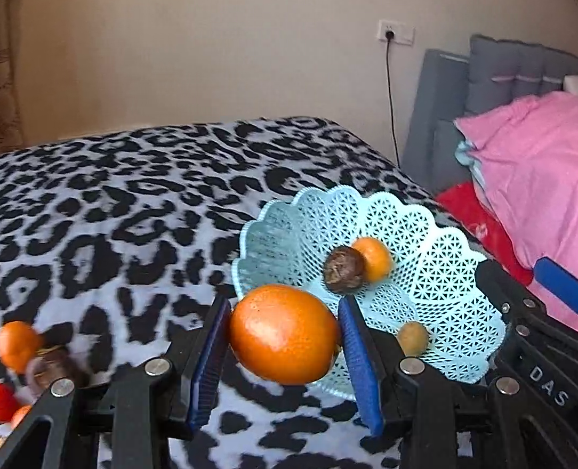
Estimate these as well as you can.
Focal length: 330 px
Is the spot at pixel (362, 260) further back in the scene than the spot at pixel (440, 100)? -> no
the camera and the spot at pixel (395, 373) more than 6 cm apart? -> yes
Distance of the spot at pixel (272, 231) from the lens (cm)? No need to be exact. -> 28
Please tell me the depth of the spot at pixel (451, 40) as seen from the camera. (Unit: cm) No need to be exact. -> 119
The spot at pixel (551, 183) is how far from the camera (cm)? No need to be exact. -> 80
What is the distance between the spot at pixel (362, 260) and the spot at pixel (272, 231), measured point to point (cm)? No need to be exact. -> 8
